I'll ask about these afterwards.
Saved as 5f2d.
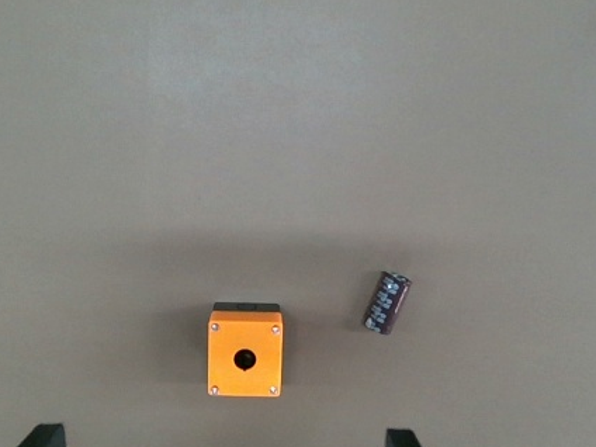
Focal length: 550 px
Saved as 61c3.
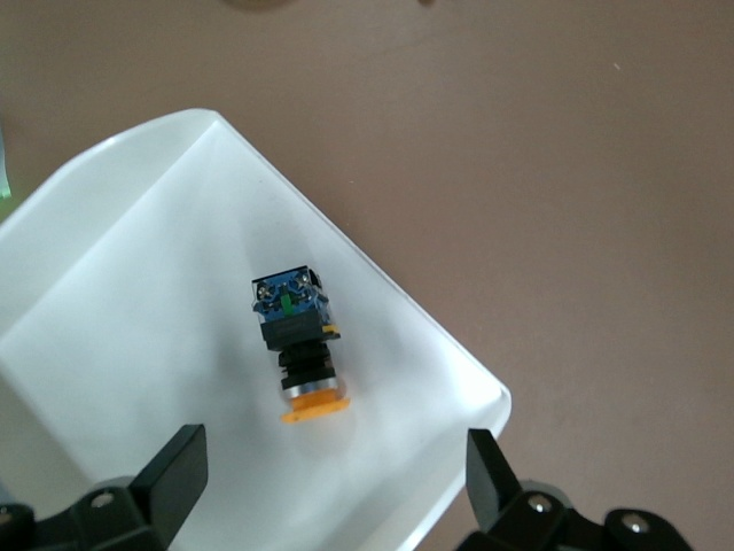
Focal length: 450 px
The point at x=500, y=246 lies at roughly 18.0 inches from the camera.
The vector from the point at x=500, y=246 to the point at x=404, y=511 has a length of 11.8 inches.
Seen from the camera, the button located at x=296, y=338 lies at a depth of 9.3 inches.
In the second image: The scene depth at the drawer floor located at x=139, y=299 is 11.0 inches.
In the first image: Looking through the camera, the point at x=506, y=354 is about 24.0 inches away.
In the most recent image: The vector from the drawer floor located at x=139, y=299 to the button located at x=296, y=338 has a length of 4.6 inches.
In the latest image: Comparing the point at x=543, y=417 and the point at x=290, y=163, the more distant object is the point at x=290, y=163.
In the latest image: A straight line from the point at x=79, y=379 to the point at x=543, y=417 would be 15.4 inches long.
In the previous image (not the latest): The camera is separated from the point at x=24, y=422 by 22.9 inches.
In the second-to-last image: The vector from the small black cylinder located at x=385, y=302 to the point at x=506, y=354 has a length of 6.3 inches.
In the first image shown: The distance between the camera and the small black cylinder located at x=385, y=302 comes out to 22.4 inches.
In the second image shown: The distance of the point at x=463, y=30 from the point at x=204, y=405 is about 18.3 inches.
